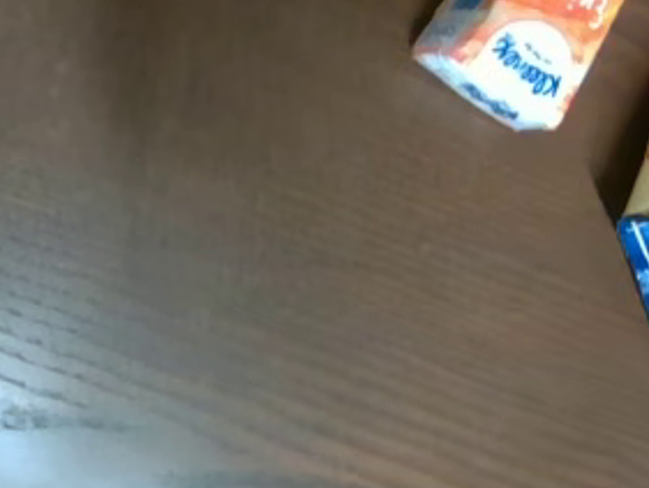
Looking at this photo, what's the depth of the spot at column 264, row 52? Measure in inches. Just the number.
10.8
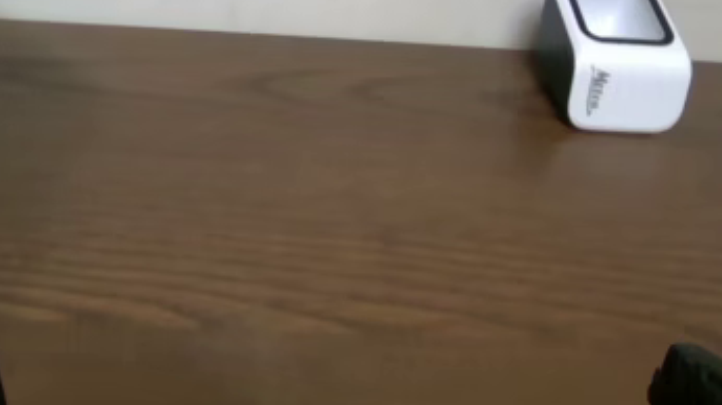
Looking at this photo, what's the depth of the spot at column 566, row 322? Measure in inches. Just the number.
13.8
